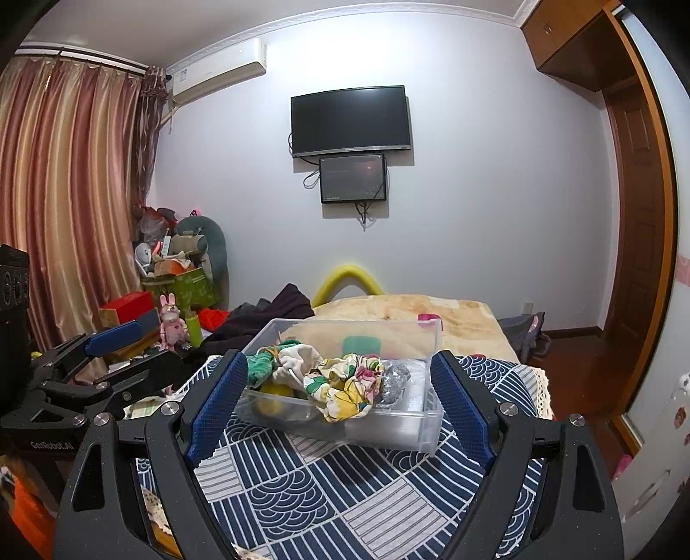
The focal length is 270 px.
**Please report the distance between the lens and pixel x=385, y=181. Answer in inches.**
about 57.1 inches

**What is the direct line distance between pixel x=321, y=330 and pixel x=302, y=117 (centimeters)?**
about 153.3 centimeters

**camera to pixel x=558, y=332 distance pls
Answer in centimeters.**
about 150.8 centimeters

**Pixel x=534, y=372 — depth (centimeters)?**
about 31.7 centimeters

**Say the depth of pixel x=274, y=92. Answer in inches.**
about 57.0 inches

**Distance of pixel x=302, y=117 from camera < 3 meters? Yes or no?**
yes

